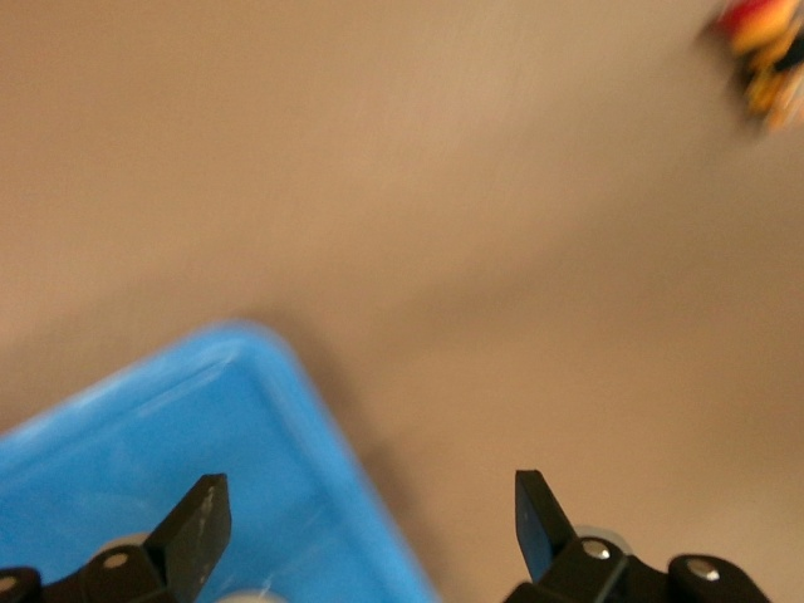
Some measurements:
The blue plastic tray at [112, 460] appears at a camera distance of 11 inches.
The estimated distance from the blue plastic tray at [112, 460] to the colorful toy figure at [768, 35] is 18 inches.
